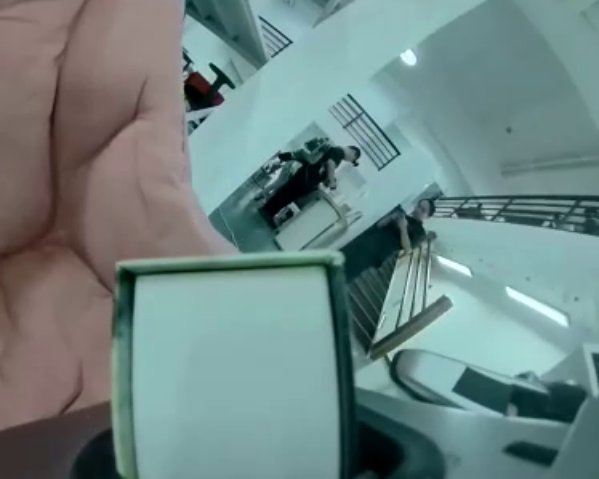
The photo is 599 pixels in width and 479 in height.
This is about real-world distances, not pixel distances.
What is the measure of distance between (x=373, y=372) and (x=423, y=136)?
663.8 cm

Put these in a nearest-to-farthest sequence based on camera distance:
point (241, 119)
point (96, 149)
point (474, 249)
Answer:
point (96, 149), point (241, 119), point (474, 249)

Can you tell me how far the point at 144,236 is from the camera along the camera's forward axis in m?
0.27

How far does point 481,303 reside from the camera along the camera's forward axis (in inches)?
158.67

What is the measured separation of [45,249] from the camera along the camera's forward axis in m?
0.22

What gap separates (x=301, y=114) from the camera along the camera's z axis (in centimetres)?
90.6

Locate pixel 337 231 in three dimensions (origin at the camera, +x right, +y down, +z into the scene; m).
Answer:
(0.467, -0.101, 3.028)

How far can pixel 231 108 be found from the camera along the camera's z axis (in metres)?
0.79

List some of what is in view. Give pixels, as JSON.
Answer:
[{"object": "white page block", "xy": [233, 391]}]

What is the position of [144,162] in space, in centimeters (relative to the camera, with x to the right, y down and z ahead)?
(-20.5, -11.0, 28.3)

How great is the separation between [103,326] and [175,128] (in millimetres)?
305

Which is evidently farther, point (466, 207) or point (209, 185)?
point (466, 207)

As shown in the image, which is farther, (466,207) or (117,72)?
(466,207)

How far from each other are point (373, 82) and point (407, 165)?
2496 mm

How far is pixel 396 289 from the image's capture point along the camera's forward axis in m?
4.22

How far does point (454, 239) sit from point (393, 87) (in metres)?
4.63

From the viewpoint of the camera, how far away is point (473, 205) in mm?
5012

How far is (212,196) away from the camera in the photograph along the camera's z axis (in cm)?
93.3
